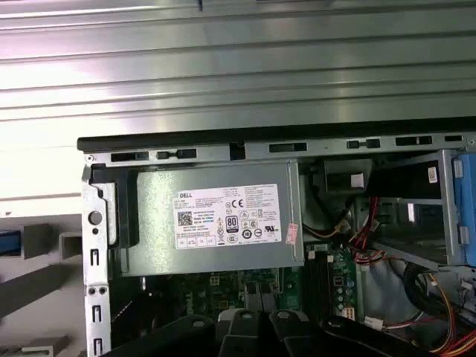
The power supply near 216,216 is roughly 0.076 meters across.
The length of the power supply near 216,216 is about 0.118 meters.
